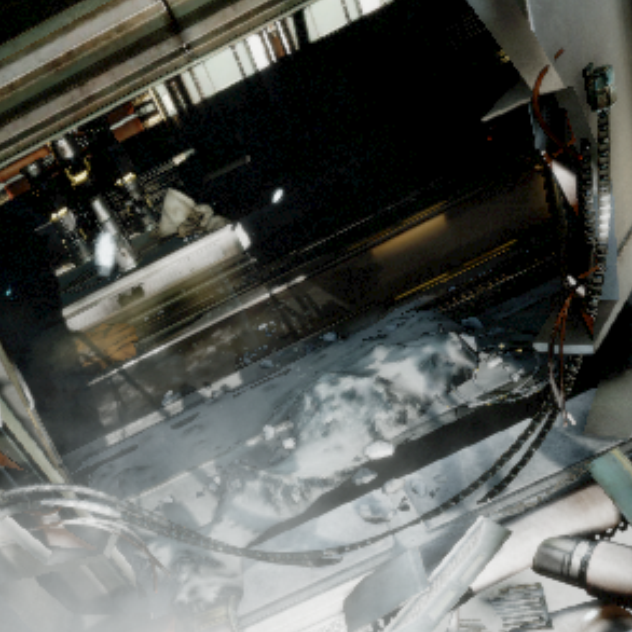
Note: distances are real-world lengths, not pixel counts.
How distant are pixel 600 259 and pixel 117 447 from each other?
17.0 feet

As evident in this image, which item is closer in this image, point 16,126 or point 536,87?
point 536,87

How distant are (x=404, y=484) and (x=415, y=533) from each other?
421 mm

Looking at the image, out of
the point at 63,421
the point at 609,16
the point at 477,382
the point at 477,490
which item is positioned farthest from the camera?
the point at 63,421

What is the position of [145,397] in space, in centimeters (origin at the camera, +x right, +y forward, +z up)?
(-198, 772, -97)

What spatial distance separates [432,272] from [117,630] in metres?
5.04

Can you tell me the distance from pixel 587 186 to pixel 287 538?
2.63 metres

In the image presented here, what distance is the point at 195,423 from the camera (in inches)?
265

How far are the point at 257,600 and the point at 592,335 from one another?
7.77ft

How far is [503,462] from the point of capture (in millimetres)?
4006

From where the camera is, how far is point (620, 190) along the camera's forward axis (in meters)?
3.69

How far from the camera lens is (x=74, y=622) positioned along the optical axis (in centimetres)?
419

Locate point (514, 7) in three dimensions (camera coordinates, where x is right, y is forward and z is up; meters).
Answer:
(0.69, 2.76, 1.07)

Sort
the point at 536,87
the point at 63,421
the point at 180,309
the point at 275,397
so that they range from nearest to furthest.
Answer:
the point at 536,87
the point at 275,397
the point at 63,421
the point at 180,309

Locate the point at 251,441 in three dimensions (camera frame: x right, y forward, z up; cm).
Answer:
(-53, 544, -103)

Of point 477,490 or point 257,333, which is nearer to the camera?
point 477,490

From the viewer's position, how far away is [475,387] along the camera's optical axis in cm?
502

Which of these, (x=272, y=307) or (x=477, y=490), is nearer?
(x=477, y=490)

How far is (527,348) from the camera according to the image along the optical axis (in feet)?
16.8

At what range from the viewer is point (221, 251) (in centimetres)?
1025

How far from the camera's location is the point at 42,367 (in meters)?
9.72

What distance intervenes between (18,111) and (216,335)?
5.08 meters

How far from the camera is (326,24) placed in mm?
11538
